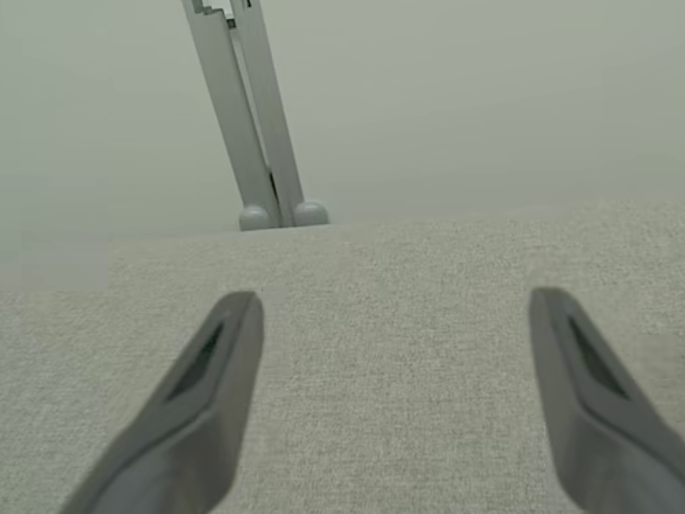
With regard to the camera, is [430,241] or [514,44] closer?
[430,241]

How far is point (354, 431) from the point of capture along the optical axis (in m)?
0.293

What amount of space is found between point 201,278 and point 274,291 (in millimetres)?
60

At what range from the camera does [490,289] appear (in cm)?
36.9

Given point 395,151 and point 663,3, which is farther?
point 395,151

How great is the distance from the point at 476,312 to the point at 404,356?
49 mm

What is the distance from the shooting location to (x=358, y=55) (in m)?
0.707

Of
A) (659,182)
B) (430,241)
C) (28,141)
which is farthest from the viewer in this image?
(28,141)

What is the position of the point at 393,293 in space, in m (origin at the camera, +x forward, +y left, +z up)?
(0.381, -0.028, -0.021)

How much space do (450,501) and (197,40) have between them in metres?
0.601

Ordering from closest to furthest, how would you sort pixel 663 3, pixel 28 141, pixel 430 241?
pixel 430 241 < pixel 663 3 < pixel 28 141

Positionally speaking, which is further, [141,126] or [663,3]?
[141,126]

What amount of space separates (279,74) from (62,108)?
0.260 m

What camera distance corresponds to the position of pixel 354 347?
342mm

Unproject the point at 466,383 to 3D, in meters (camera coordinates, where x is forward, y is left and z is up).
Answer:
(0.307, -0.056, -0.058)

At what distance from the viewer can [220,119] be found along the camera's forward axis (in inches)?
30.28

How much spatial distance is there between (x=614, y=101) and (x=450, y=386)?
0.510m

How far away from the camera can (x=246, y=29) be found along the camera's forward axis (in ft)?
2.328

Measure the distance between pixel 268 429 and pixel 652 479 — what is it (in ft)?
0.793

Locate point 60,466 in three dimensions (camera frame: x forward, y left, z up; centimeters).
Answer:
(30.4, 12.5, -9.3)

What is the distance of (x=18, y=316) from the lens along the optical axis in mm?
431

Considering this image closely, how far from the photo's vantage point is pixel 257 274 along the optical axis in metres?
0.427

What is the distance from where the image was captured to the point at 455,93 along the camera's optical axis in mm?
716
